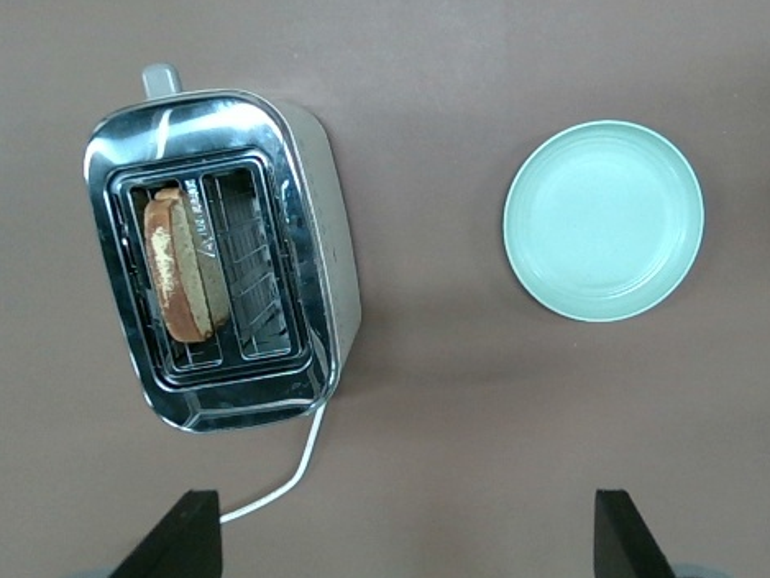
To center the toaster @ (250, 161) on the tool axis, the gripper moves 13 cm left and 11 cm up.
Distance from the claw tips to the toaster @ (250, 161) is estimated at 33 cm.
